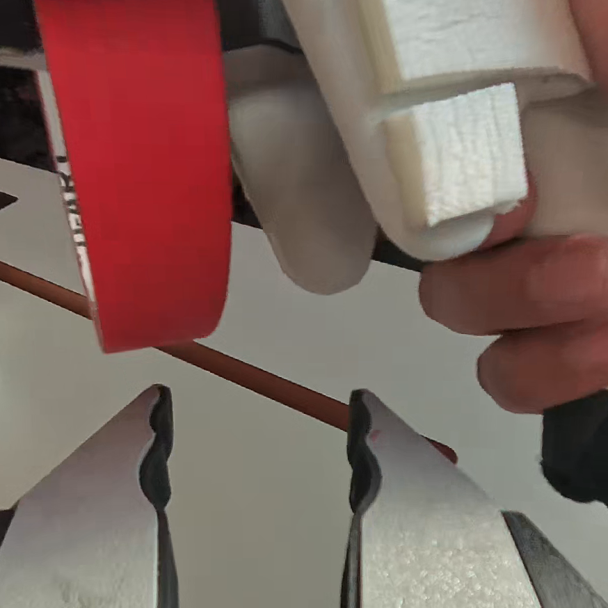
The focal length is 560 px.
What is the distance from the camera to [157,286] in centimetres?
9.8

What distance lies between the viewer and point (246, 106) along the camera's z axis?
4.66 inches

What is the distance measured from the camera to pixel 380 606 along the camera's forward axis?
0.226ft

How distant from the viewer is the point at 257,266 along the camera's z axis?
1.607ft

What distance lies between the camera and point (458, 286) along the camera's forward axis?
0.140m
